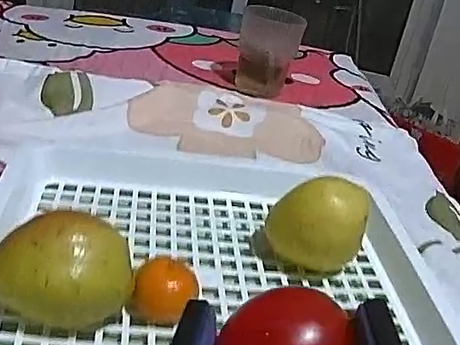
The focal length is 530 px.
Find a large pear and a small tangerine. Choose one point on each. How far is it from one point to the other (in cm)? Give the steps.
Large pear: at (60, 278), depth ≈ 25.0 cm
Small tangerine: at (165, 290), depth ≈ 29.3 cm
Difference across the image ≈ 4.9 cm
Depth difference = 29.3 − 25.0 = 4.3 cm
Straight-line distance = √(difference across the image² + depth difference²) = √(4.9² + 4.3²) = 6.5 cm
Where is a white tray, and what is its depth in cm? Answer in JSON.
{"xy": [87, 162], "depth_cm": 41.5}
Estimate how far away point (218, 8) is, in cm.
215.8
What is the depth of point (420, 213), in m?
0.520
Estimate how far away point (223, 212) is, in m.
0.425
